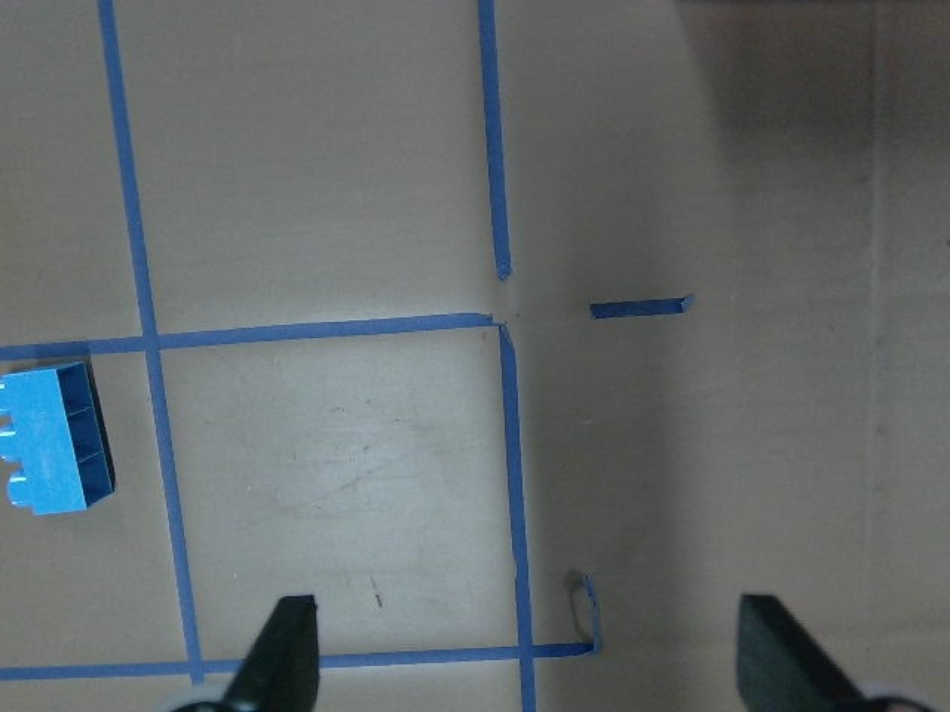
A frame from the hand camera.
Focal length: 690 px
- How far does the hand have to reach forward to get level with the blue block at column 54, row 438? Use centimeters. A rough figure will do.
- 28 cm.
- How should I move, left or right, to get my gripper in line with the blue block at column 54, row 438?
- Left.
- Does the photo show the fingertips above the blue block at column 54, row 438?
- No.
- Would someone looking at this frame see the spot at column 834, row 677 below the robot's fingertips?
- Yes.
